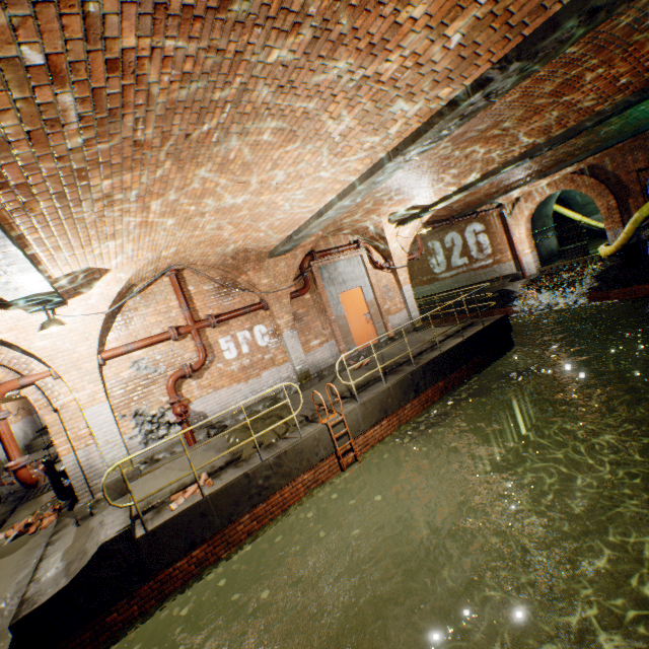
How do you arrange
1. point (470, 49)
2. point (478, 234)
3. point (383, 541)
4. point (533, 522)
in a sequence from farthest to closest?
1. point (478, 234)
2. point (533, 522)
3. point (383, 541)
4. point (470, 49)

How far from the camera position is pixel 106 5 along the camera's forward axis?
5.89 ft

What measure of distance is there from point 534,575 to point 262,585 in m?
6.41

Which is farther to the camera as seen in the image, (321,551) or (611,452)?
(611,452)

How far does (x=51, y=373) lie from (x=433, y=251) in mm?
20800

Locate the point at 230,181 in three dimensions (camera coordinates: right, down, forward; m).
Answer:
(-1.33, -2.03, 4.59)

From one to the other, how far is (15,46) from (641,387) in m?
18.5

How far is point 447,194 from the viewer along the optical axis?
935 cm

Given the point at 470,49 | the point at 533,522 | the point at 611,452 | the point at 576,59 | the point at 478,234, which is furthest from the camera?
the point at 478,234

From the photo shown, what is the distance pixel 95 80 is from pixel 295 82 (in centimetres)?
168

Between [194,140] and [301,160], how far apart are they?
159 centimetres

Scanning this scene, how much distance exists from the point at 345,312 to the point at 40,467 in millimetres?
8872

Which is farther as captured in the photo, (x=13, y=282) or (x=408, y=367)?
(x=408, y=367)

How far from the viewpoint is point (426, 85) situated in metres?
3.49

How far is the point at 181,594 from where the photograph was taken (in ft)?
18.9

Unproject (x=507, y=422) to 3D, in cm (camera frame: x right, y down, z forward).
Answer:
(646, 345, 1145)

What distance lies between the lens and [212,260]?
8086 millimetres

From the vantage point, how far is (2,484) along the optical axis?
12.6 m

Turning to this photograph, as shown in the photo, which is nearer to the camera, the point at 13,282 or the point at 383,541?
the point at 13,282

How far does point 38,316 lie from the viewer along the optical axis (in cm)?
614

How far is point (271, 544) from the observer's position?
21.9 feet

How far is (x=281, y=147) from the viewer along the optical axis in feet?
13.5

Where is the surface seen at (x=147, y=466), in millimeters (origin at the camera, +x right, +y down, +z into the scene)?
(-4115, 3314, 7547)
